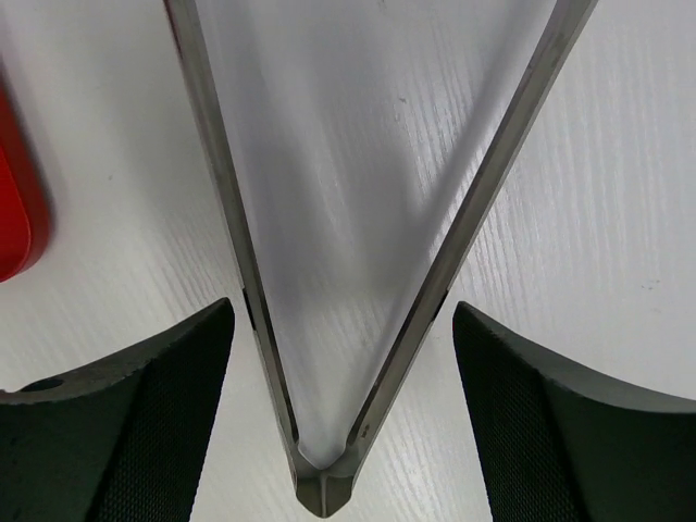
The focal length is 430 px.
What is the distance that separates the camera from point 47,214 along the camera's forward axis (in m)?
0.147

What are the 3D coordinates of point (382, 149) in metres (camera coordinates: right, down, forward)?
(0.011, -0.038, 0.147)

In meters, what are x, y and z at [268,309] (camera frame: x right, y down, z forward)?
(-0.032, 0.019, 0.166)

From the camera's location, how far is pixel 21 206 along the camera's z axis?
0.137 m

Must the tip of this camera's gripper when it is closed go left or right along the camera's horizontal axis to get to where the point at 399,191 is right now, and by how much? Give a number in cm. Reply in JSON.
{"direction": "right", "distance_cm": 2.1}

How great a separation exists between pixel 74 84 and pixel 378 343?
14.1 centimetres

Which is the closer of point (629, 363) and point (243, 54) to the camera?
point (243, 54)

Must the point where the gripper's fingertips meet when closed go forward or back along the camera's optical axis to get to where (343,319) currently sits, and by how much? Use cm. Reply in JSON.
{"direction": "forward", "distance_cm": 1.9}

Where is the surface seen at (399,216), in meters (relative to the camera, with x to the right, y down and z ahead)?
(0.018, -0.016, 0.155)

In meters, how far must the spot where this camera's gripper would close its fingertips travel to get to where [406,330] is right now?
0.035

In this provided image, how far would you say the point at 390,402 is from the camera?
7.21 inches

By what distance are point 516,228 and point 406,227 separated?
0.136 ft

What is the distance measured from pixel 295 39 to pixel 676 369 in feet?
0.669

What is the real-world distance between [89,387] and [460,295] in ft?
0.424

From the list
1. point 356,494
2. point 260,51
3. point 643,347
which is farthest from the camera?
point 356,494

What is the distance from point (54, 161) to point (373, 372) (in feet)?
0.463

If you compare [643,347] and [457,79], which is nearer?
[457,79]

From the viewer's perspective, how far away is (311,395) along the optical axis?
18.1 cm

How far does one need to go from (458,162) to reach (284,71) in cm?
6.6

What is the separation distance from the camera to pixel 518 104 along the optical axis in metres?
0.144

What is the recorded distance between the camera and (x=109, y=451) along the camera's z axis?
7.3 cm

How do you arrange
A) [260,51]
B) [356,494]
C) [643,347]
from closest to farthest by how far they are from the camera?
[260,51] < [643,347] < [356,494]

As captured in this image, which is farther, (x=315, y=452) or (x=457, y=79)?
(x=315, y=452)

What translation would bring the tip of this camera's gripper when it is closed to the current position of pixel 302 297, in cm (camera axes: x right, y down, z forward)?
(-1.5, -0.4, 1.6)

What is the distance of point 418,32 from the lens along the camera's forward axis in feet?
0.444

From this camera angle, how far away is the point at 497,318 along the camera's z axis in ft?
0.561

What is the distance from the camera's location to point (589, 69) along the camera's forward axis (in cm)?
14.1
